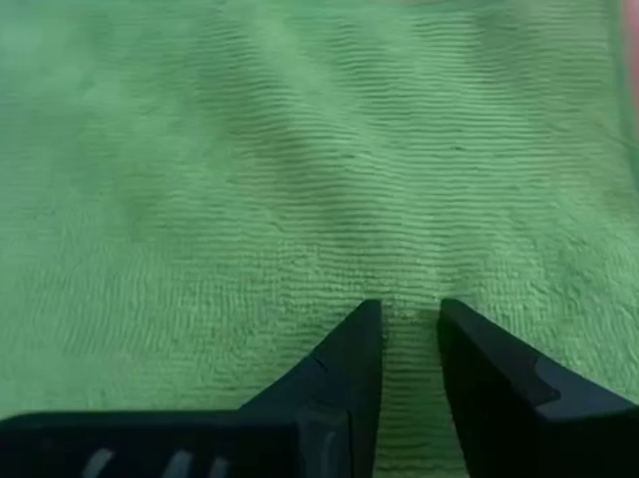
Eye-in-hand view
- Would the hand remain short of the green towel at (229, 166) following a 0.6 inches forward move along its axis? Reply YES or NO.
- YES.
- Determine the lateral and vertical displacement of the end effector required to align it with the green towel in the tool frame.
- 2.0 inches to the left; 1.3 inches up.
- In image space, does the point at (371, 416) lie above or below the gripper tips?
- Below.
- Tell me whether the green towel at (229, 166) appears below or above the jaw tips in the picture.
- Above.
